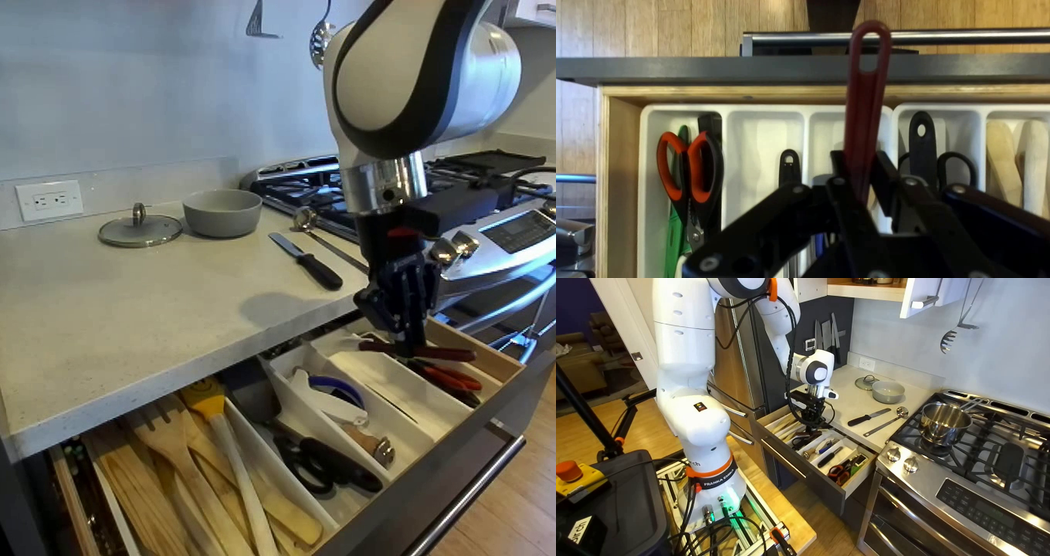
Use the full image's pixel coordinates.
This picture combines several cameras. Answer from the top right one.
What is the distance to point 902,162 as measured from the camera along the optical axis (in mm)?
324

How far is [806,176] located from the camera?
31.5cm

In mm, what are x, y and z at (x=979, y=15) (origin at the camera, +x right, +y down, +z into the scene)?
(668, -480, 1084)

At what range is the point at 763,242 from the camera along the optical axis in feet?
0.30

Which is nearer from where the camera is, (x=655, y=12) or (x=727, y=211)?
(x=727, y=211)

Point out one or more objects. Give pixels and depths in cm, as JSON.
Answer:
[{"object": "long red-handled utensil", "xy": [867, 96], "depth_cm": 13.6}]

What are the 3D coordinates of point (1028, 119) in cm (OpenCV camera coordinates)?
(25.8, -2.3, 32.6)

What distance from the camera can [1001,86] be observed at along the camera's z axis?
0.26 meters

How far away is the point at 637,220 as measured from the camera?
0.33 meters

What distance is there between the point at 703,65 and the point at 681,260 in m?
0.24

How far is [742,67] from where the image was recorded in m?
0.25

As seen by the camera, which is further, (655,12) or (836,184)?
(655,12)

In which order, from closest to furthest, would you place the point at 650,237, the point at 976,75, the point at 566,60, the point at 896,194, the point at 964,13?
1. the point at 896,194
2. the point at 976,75
3. the point at 566,60
4. the point at 650,237
5. the point at 964,13

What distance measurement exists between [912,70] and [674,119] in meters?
0.28

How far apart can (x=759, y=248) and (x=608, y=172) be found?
0.27m

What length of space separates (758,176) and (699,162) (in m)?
0.07

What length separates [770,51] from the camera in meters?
0.29

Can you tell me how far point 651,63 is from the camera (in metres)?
0.26
